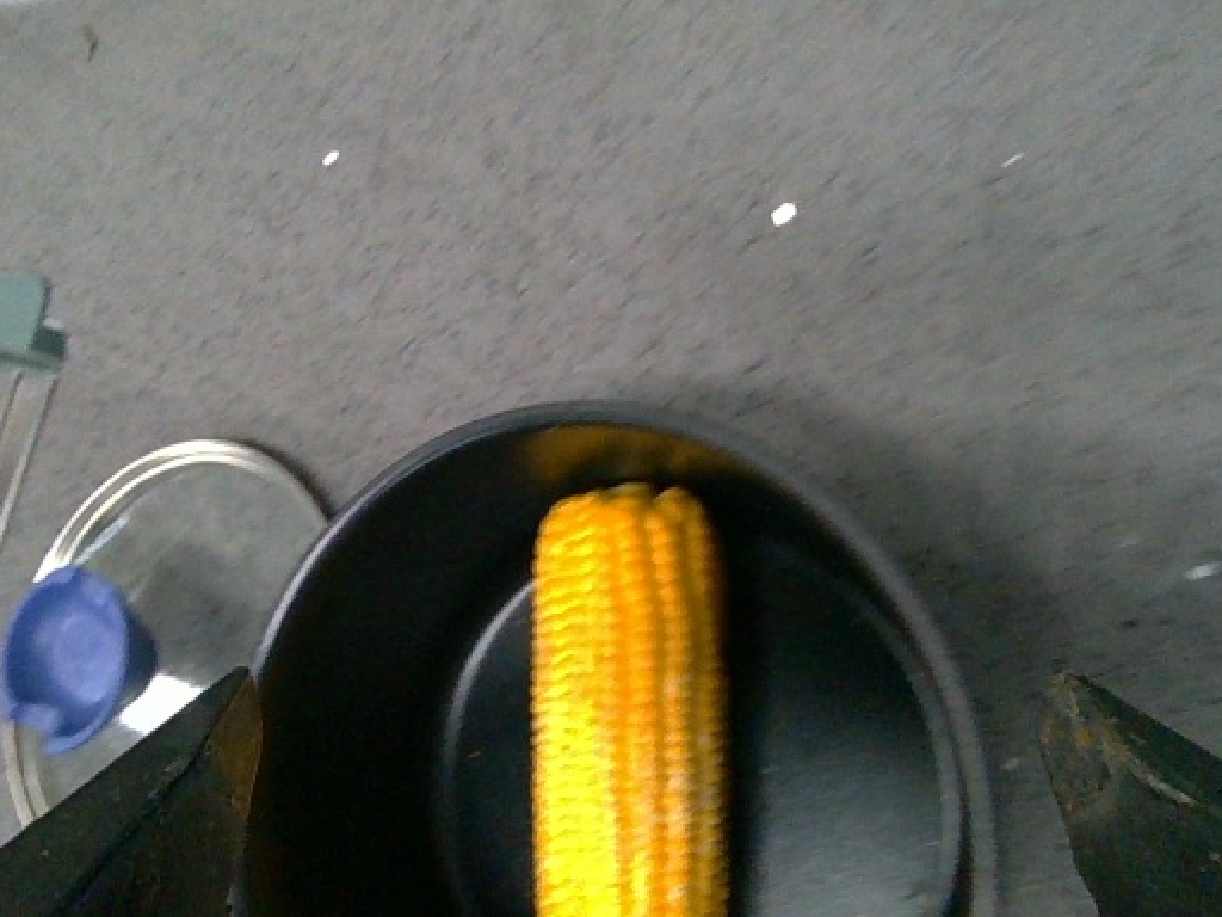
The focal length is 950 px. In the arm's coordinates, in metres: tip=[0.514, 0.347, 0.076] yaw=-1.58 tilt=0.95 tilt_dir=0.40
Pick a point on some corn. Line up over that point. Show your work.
Corn: pixel (631, 875)
Where the gripper would land: (899, 753)
Gap right in the image ≈ -0.058 m
Gap up in the image ≈ -0.029 m
Image right, in the arm's axes = (cos(yaw), sin(yaw)) = (cos(-1.58), sin(-1.58)) = (-0.009, -1.000)
Image up, in the arm's axes = (-sin(yaw), cos(yaw)) = (1.000, -0.009)
Move = gap right × image right + gap up × image up = -0.058 × (-0.009, -1.000) + (-0.029) × (1.000, -0.009) = (-0.028, 0.058) m
Target = tip + move = (0.514, 0.347) + (-0.028, 0.058) = (0.486, 0.405) m
Distance to move = √((-0.028)² + 0.058²) = 0.064 m
Already lined up (within 0.02 m)? 0.064 ≥ 0.02, so no
